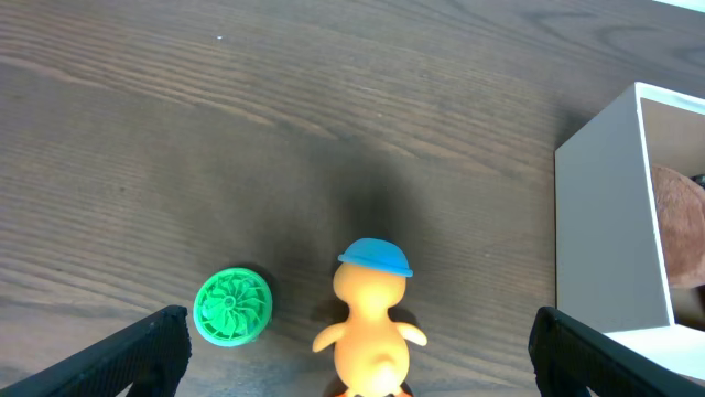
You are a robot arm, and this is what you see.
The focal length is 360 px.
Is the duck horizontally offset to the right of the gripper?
yes
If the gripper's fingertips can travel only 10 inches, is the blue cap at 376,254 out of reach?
no
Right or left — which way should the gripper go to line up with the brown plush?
right
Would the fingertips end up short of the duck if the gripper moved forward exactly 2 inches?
yes
